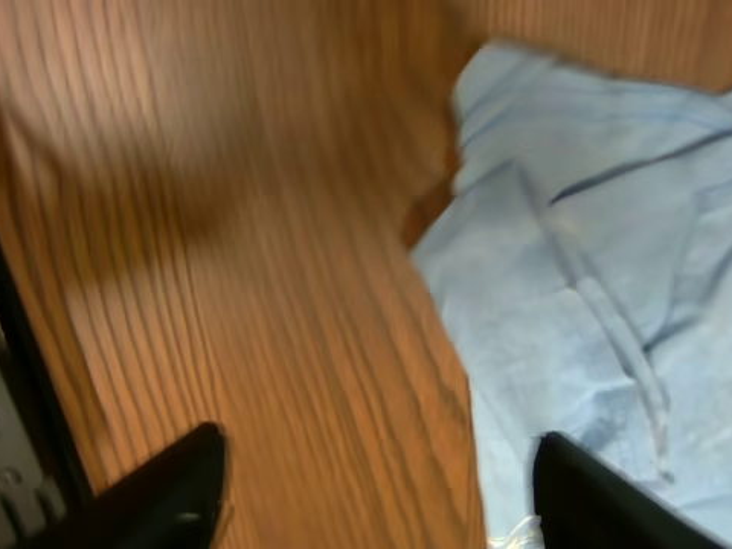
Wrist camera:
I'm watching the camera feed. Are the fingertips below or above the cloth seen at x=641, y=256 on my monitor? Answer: Below
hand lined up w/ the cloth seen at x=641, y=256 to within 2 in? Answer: No
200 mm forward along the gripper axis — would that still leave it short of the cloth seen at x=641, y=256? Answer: No
